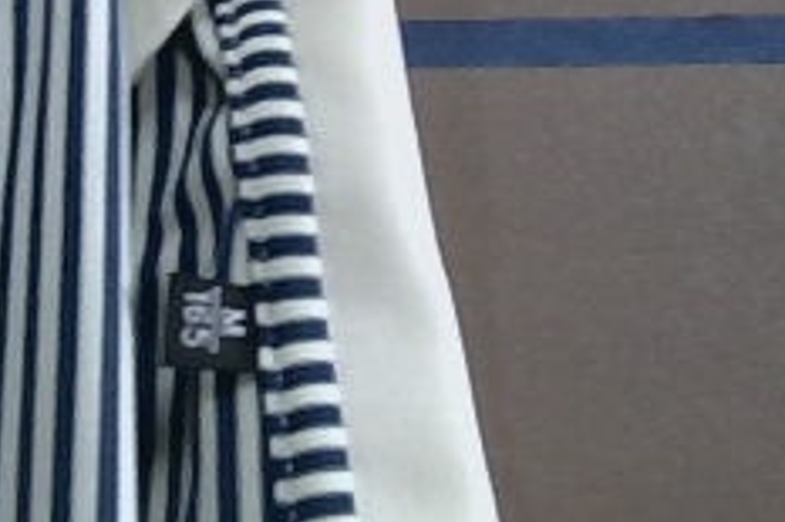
**Question:** Quick one: is the small dark label under 2.9 cm wide? Answer yes or no.
**Answer:** yes

